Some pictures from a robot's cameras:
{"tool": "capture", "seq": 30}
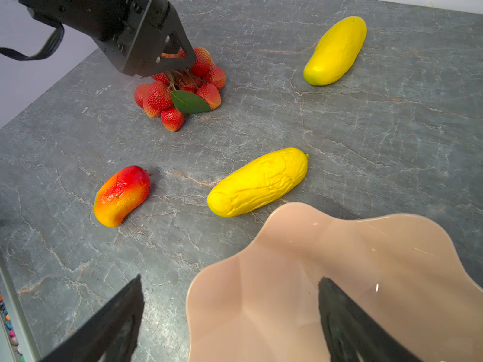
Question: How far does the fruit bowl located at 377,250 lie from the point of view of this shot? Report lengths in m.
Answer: The fruit bowl located at 377,250 sits 0.177 metres from the camera.

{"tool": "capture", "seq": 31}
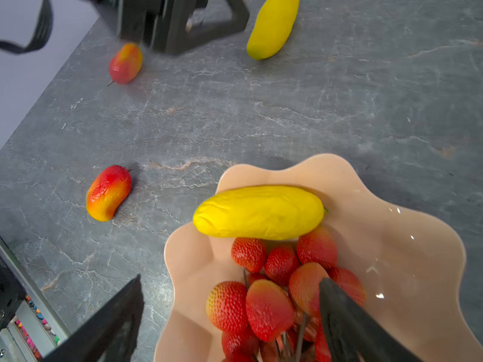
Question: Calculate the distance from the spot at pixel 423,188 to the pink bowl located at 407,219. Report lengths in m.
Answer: The distance from the spot at pixel 423,188 to the pink bowl located at 407,219 is 0.084 metres.

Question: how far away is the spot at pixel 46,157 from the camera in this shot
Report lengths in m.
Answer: Seen from the camera, the spot at pixel 46,157 lies at a depth of 0.406 metres.

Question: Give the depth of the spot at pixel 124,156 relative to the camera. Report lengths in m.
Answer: Measured from the camera, the spot at pixel 124,156 is 0.350 metres away.

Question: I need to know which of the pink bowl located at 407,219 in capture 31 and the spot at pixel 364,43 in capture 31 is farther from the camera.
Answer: Between the pink bowl located at 407,219 in capture 31 and the spot at pixel 364,43 in capture 31, the more distant from the lens is the spot at pixel 364,43 in capture 31.

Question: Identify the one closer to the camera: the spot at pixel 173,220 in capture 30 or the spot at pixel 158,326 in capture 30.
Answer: Of the spot at pixel 173,220 in capture 30 and the spot at pixel 158,326 in capture 30, nearest the camera position is the spot at pixel 158,326 in capture 30.

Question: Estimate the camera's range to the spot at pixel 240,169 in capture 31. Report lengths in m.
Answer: The spot at pixel 240,169 in capture 31 is at a depth of 0.214 metres.

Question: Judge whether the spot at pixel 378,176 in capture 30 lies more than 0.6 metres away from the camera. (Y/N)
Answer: N

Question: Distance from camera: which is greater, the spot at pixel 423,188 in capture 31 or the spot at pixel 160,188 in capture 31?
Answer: Of the spot at pixel 423,188 in capture 31 and the spot at pixel 160,188 in capture 31, the more remote from the camera is the spot at pixel 160,188 in capture 31.

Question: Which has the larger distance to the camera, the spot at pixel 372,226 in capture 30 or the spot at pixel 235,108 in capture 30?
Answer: Seen from the camera, of the spot at pixel 372,226 in capture 30 and the spot at pixel 235,108 in capture 30 the further one is the spot at pixel 235,108 in capture 30.

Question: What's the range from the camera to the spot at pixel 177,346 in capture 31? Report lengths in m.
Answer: The camera is separated from the spot at pixel 177,346 in capture 31 by 0.187 metres.

